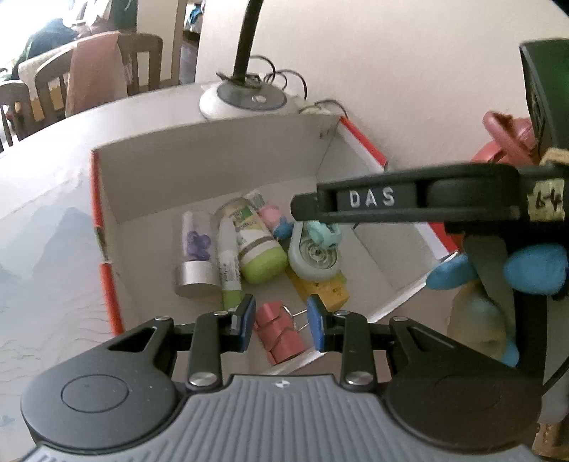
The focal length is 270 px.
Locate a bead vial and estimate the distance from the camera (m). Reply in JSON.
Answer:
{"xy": [196, 248], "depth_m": 0.201}

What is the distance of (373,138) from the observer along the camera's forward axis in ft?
1.641

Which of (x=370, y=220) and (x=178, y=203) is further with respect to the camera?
(x=178, y=203)

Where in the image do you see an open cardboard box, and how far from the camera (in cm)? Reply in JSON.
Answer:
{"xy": [213, 167], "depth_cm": 26.2}

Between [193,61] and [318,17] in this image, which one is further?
[193,61]

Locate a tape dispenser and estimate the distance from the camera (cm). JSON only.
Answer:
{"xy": [315, 252], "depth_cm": 23.7}

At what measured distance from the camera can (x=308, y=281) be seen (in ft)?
0.791

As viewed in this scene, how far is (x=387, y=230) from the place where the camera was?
0.903 ft

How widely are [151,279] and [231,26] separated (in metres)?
0.784

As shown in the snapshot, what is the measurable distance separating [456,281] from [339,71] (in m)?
0.512

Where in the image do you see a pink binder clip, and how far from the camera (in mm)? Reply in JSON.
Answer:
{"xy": [279, 337], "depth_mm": 202}

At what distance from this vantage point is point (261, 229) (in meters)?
0.241

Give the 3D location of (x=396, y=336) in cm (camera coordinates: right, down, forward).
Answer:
(4.0, 3.4, 8.3)

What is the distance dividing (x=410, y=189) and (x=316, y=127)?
22.5 centimetres

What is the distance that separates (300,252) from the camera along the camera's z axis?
0.234 m

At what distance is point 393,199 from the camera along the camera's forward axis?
0.320 feet

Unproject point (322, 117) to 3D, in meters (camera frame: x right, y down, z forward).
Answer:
(0.045, -0.136, 0.277)

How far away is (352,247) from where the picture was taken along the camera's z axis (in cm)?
31.2

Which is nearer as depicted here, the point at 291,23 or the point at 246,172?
the point at 246,172

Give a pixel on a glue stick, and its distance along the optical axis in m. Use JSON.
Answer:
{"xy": [229, 266], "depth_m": 0.216}

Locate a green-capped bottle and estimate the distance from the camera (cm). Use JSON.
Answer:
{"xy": [260, 245], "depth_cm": 23.2}

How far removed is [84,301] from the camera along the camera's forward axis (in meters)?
0.199

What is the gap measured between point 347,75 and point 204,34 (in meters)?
0.618
